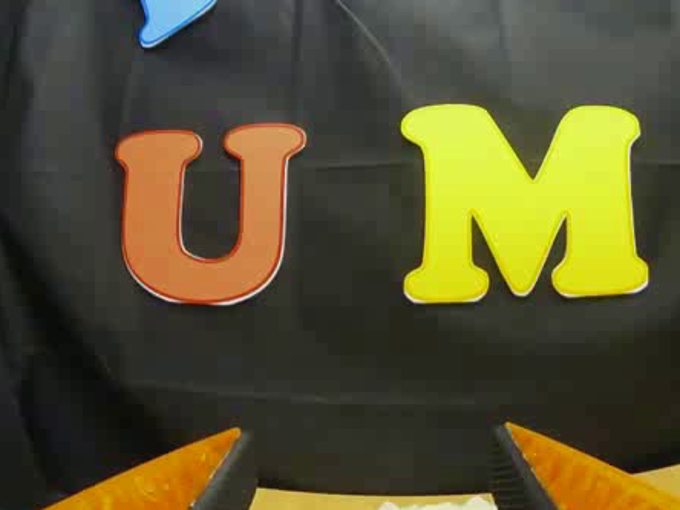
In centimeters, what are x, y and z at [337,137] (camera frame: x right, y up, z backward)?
(-0.5, 18.5, -66.1)

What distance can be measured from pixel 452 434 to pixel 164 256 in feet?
1.65

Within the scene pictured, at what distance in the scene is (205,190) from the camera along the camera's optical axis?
2.299 ft

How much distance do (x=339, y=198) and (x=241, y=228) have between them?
0.495 ft

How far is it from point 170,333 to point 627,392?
2.198 ft

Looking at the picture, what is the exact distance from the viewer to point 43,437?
697mm

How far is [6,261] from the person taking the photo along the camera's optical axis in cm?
68.6

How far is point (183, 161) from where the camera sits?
2.316ft

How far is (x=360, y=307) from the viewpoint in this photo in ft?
2.11

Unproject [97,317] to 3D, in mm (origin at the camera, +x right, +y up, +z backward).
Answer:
(-382, -114, -697)

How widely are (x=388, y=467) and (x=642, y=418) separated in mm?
381

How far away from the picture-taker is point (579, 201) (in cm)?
58.3

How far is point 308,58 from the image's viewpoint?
0.68 m

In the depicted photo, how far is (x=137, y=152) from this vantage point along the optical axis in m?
0.71

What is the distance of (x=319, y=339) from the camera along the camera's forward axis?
25.77 inches

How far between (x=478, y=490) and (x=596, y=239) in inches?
17.33

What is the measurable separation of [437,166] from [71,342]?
2.105 feet

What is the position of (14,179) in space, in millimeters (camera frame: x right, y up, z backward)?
(-543, 131, -673)
